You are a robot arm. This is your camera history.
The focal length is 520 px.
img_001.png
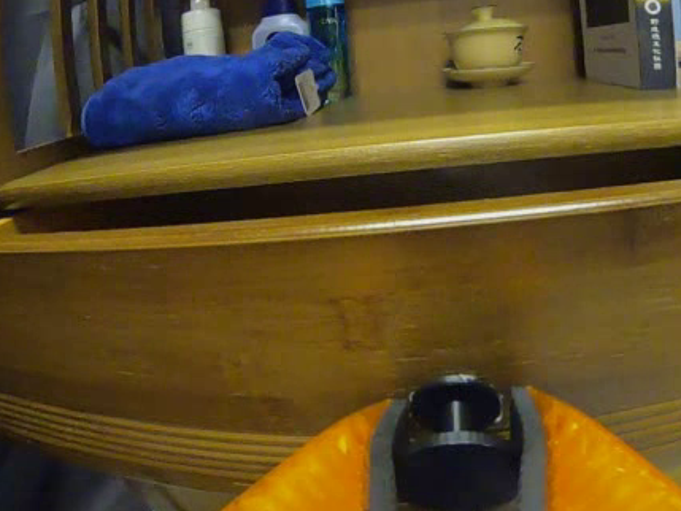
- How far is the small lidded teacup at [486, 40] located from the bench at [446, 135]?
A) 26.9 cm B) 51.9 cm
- A
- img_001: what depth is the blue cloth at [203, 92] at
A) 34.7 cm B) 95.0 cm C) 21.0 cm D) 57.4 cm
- A
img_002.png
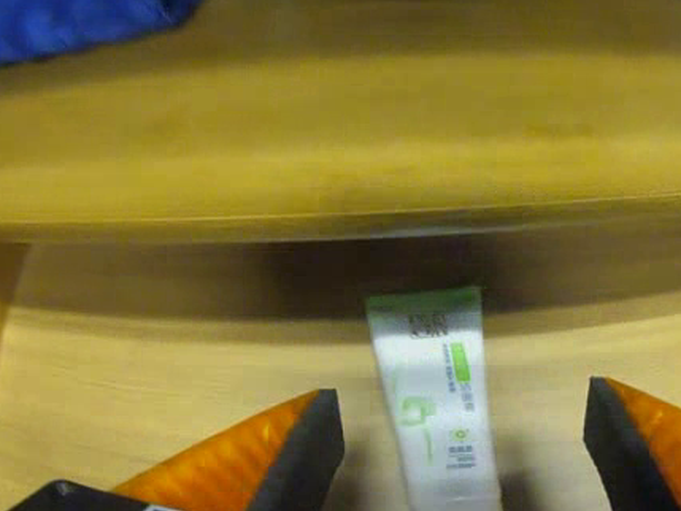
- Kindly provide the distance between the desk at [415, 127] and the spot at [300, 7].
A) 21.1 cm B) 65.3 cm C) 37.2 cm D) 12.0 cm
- D
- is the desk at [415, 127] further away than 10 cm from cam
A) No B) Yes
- B
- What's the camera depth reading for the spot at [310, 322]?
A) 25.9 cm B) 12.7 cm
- A
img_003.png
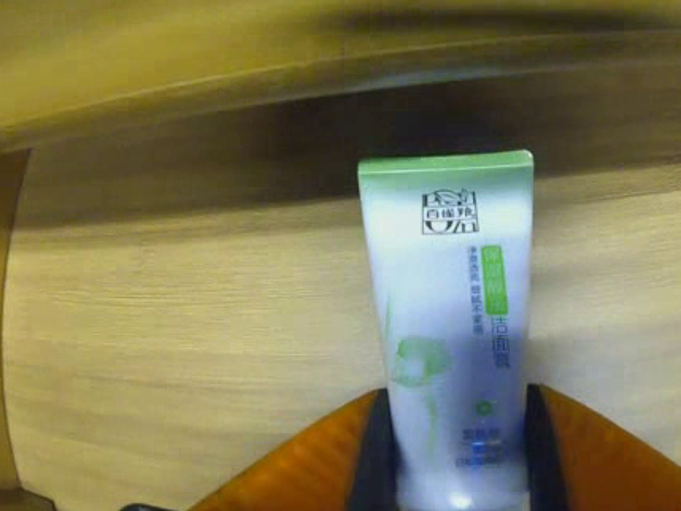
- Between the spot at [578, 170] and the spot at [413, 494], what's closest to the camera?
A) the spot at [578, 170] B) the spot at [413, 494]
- B
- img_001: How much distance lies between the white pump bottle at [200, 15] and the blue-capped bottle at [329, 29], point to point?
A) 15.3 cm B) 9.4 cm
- A
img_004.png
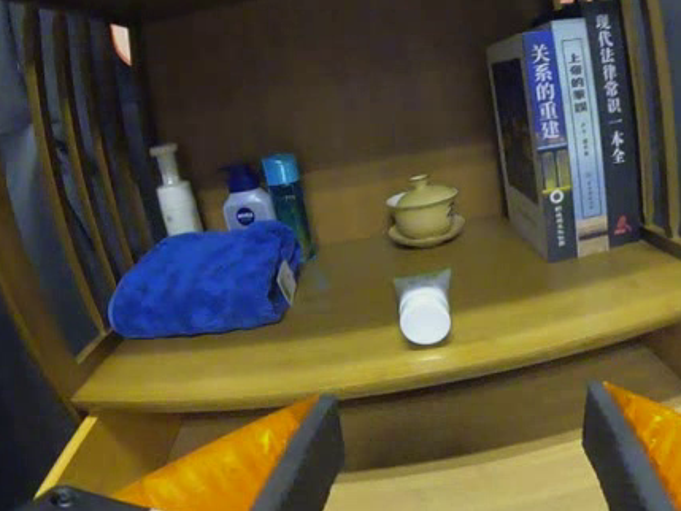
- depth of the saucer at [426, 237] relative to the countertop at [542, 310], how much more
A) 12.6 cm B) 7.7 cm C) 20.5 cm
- C
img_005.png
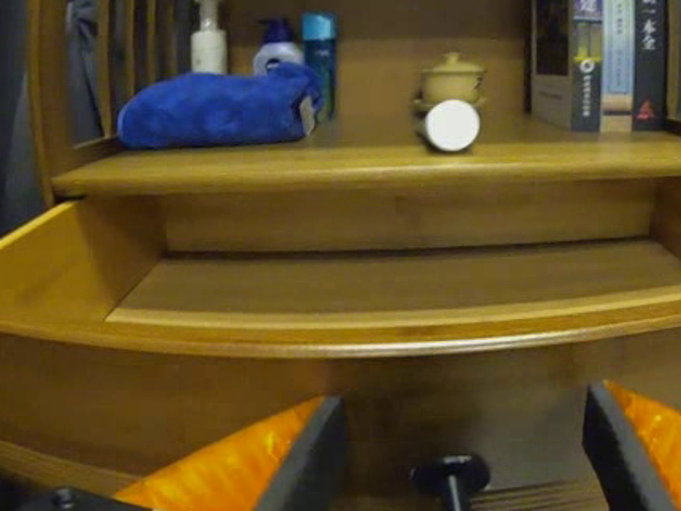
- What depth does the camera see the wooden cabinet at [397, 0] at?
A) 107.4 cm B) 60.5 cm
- B
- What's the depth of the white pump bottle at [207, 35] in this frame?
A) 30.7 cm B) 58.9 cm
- B
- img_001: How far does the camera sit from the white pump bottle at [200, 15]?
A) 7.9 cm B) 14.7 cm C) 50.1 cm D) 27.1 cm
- C
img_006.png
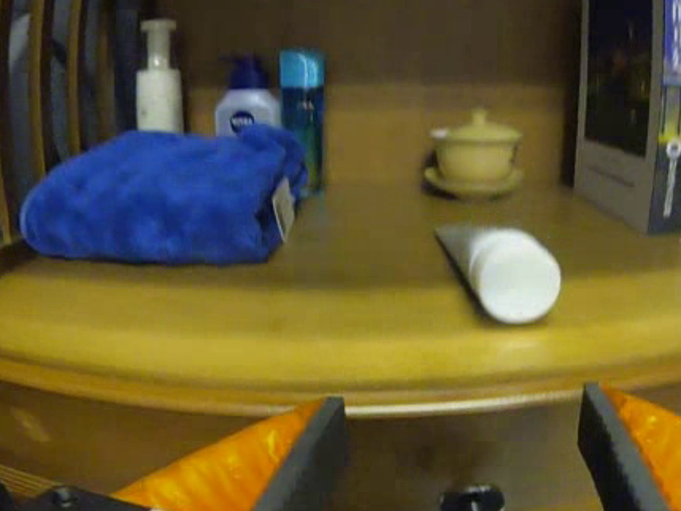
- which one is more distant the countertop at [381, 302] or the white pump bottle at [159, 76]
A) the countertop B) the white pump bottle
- B
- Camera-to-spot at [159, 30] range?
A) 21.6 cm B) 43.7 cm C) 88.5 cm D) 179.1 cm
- B
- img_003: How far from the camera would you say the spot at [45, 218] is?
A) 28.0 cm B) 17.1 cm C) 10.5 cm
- A
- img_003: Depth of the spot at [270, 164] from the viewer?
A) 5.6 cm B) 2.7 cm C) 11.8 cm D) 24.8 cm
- D
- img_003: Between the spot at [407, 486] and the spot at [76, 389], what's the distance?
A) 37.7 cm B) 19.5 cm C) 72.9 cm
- B
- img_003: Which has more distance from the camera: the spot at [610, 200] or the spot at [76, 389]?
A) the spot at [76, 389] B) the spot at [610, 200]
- A
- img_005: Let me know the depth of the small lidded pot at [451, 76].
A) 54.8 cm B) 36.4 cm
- A
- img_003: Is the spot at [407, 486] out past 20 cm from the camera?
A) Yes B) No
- B
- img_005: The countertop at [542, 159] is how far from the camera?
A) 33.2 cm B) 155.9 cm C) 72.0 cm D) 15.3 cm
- A
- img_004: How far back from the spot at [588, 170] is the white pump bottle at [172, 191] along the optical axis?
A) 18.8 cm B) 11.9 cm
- A
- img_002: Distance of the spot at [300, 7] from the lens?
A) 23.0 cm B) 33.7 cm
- A
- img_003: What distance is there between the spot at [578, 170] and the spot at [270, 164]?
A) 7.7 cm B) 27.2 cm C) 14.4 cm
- C
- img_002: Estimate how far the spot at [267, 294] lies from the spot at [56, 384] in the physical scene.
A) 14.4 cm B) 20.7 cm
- A
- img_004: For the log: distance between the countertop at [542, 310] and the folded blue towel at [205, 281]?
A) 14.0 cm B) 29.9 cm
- B
